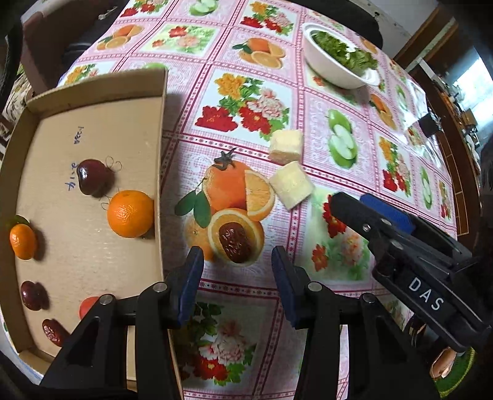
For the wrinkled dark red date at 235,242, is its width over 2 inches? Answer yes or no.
No
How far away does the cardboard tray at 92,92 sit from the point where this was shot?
13.4 centimeters
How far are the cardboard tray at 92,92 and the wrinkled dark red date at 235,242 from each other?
21.4 centimeters
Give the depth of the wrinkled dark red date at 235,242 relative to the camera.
13.4 centimeters
